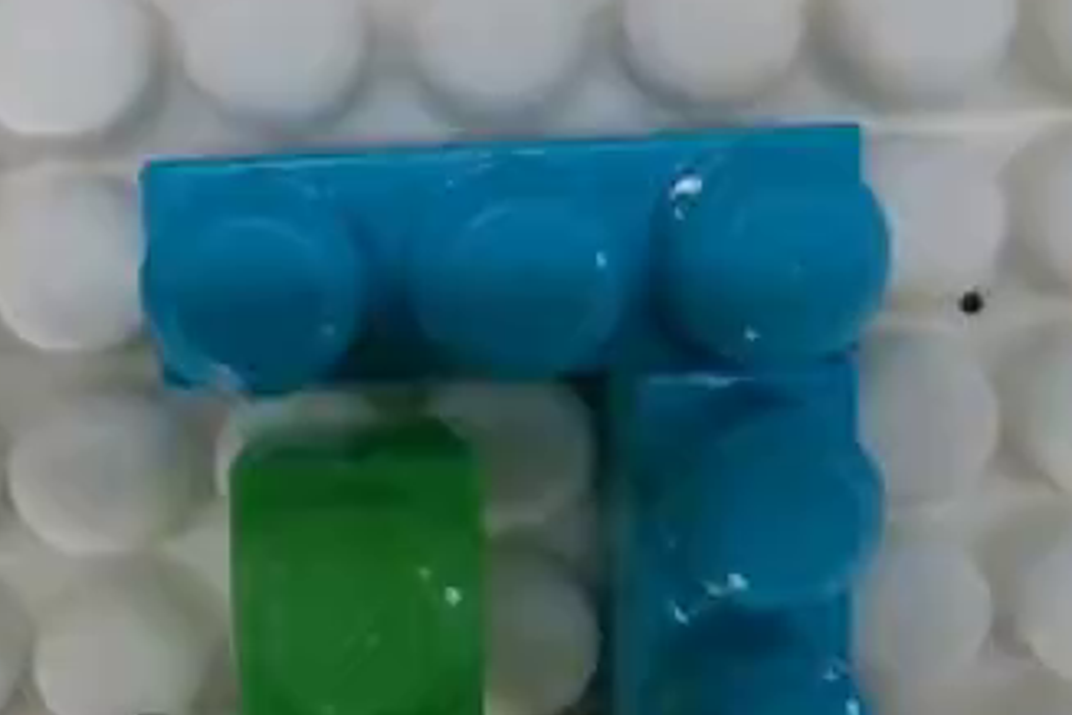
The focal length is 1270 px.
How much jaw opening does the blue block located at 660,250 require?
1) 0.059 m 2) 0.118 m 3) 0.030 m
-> 3
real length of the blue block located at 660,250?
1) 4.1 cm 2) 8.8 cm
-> 2
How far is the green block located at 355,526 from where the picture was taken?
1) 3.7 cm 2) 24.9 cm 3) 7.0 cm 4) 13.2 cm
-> 4
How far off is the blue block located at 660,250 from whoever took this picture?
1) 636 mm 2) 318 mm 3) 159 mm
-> 3
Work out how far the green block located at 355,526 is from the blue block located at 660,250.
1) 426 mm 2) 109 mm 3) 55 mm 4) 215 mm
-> 3
